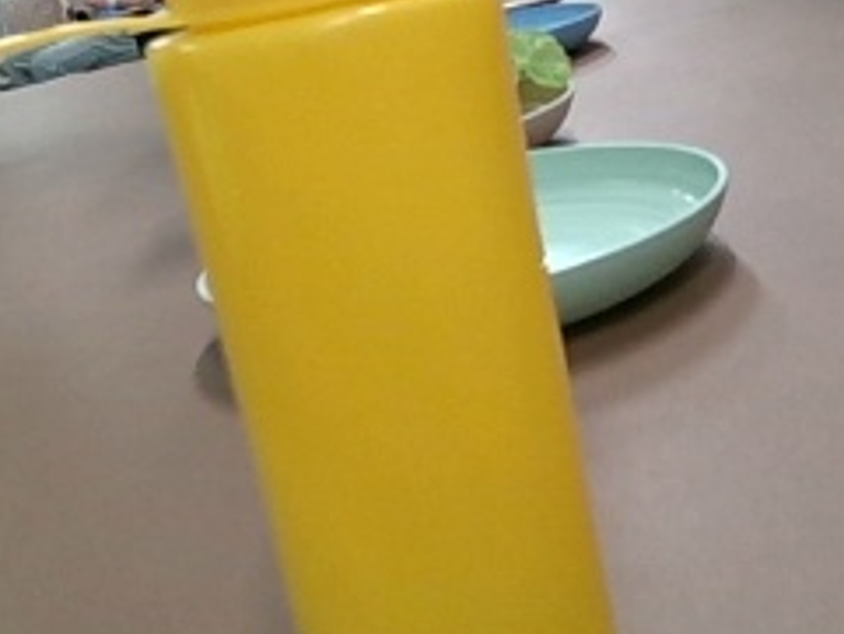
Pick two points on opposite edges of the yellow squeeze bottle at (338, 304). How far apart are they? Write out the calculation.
True size ~ 4.3 cm
Edge pixels: (227, 334), (542, 252)
Size in pixels = sqrt((542 - 227)**2 + (334 - 252)**2) = 325 px
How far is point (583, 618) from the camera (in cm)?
18.9
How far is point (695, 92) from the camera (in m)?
0.795
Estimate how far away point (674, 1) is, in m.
1.228
